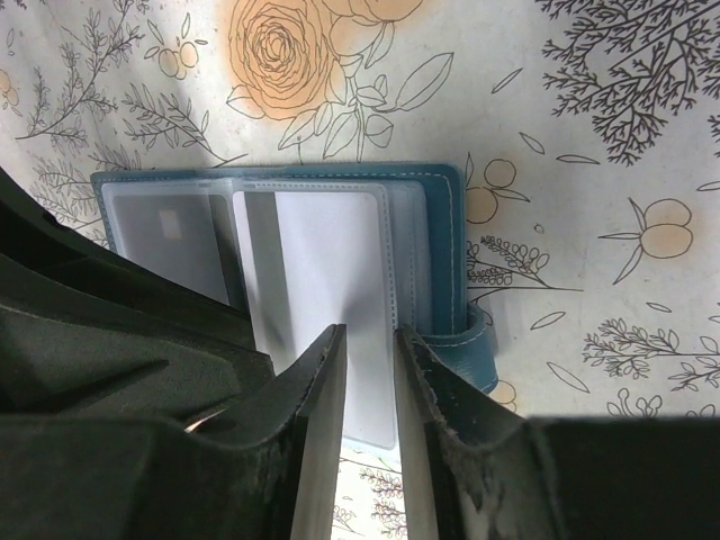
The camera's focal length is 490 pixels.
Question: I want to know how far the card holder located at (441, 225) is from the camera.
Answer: 14.0 centimetres

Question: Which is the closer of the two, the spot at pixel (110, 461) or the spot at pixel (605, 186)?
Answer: The spot at pixel (110, 461)

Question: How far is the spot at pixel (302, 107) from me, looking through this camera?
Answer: 15.3 centimetres

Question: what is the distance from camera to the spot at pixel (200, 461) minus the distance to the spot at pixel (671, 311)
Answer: -8.3 centimetres

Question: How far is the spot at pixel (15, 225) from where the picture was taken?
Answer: 14.6 centimetres

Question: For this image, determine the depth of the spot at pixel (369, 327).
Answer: 15.6 centimetres

